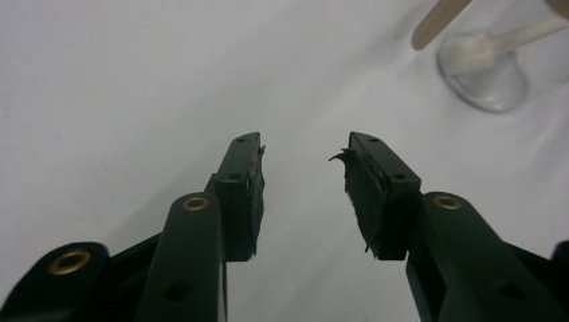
Q: Is the spot at <126, 244> nearer the camera than the spot at <353, 180> is?
A: no
Q: If I'm looking through this camera, how far away is the spot at <356, 83>?
A: approximately 0.205 m
Q: Work out how far the spot at <54, 27> is from the spot at <353, 180>.
A: approximately 0.214 m
Q: the depth at the spot at <54, 27>?
A: approximately 0.186 m
Q: Find the depth of the spot at <203, 40>.
A: approximately 0.199 m
Q: The spot at <216, 112> closer than 0.44 m to the lens?
A: yes
Q: How far does the spot at <203, 40> sit from the spot at <356, 83>?
A: approximately 0.110 m
Q: Compute the depth of the spot at <506, 205> in camera coordinates.
A: approximately 0.192 m
